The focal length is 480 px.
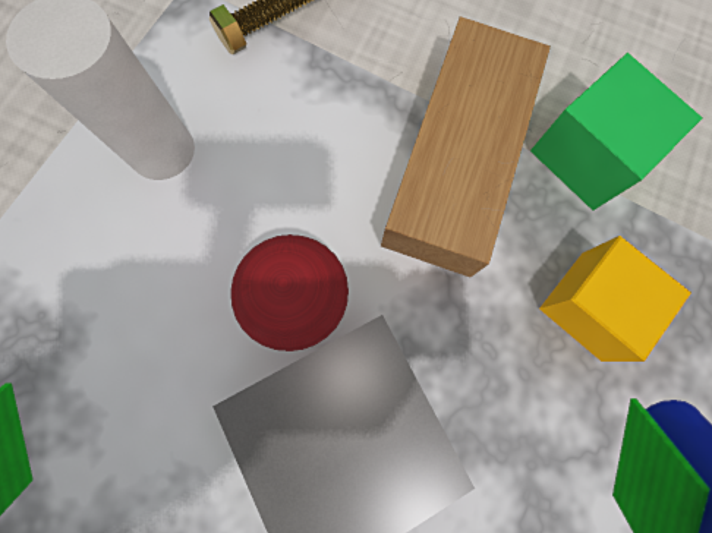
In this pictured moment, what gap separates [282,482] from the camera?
0.181 m

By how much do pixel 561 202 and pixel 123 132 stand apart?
0.180 meters

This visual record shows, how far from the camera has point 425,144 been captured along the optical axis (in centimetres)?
18.5

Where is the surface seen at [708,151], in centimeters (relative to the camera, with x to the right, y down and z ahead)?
(16.9, -5.5, 21.9)

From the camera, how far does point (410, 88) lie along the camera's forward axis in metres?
0.224

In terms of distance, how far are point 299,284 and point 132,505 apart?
106 mm

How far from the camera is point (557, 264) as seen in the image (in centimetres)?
20.7

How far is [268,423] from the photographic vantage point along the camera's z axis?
185 millimetres

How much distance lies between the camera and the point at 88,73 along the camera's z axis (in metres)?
0.139

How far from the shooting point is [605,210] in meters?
0.212

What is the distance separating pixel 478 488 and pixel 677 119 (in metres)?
0.163

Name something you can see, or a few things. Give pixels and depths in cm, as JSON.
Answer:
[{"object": "ball", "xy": [289, 293], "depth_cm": 16.1}, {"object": "bolt", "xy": [284, 0], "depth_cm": 21.6}, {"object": "cube", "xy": [616, 302], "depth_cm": 17.1}, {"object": "cylinder", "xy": [100, 82], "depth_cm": 14.4}, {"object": "block", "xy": [468, 150], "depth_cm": 18.5}, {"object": "tile", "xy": [342, 454], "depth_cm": 18.3}]

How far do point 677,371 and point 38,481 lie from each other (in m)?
0.253

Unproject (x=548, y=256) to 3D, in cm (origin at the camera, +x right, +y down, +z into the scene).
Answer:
(8.5, -0.5, 20.7)

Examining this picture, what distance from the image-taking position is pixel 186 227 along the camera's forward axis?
0.684ft
